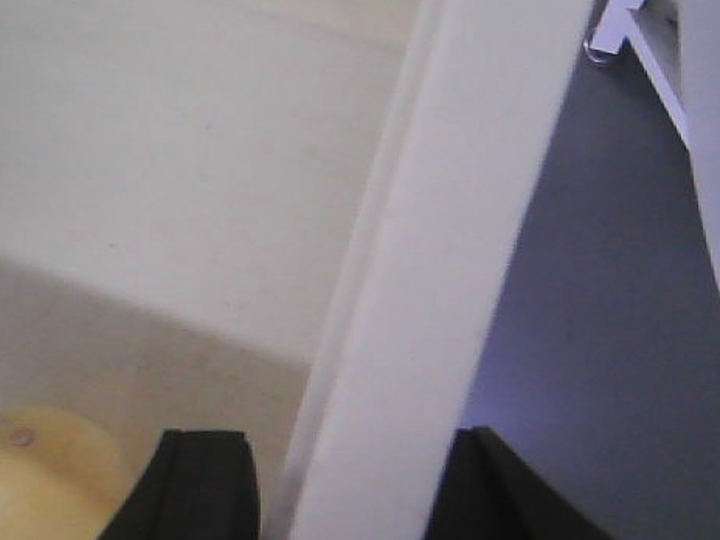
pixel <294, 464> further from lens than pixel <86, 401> No.
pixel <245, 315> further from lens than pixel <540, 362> No.
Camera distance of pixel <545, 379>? About 1.21 m.
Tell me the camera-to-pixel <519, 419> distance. About 1.21 m.
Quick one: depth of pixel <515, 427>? About 1.21 m.
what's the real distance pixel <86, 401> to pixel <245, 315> About 0.07 m.
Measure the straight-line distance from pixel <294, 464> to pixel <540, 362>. About 1.17 m.
